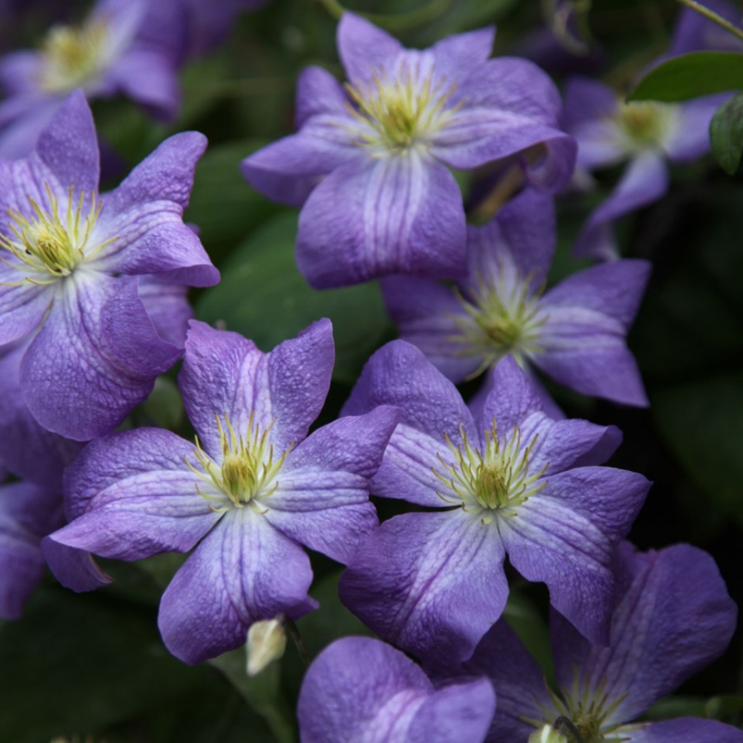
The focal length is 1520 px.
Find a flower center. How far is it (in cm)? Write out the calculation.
Pixel: (490, 472)
Edge pixels: (436, 475), (546, 470)
Size in pixels = √((546 − 436)² + (475 − 470)²) = 110 px
True size ≈ 2.9 cm
Distance = focal length × true size ÷ size in pixels = 1520 × 2.9 ÷ 110 = 40.1 cm
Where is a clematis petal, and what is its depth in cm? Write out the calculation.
Pixel: (653, 628)
Edge pixels: (596, 683), (715, 568)
Size in pixels = √((715 − 596)² + (683 − 568)²) = 165 px
True size ≈ 4.4 cm
Distance = focal length × true size ÷ size in pixels = 1520 × 4.4 ÷ 165 = 40.5 cm
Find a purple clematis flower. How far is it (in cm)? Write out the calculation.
Pixel: (234, 486)
Edge pixels: (159, 626), (332, 338)
Size in pixels = √((332 − 159)² + (626 − 338)²) = 336 px
True size ≈ 8.8 cm
Distance = focal length × true size ÷ size in pixels = 1520 × 8.8 ÷ 336 = 39.8 cm
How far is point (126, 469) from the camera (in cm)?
39.9
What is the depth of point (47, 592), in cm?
49.0
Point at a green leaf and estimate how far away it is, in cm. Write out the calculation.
Pixel: (292, 299)
Edge pixels: (222, 268), (381, 340)
Size in pixels = √((381 − 222)² + (340 − 268)²) = 175 px
True size ≈ 5.5 cm
Distance = focal length × true size ÷ size in pixels = 1520 × 5.5 ÷ 175 = 47.8 cm
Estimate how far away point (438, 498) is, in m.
0.40
